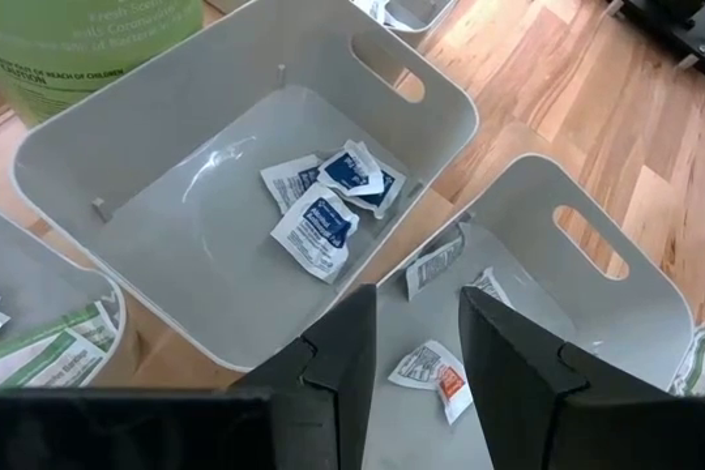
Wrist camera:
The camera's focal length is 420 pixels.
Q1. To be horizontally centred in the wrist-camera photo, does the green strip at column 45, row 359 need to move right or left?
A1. right

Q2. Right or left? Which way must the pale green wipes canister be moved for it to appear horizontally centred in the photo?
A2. right

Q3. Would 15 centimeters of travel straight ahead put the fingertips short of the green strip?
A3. no

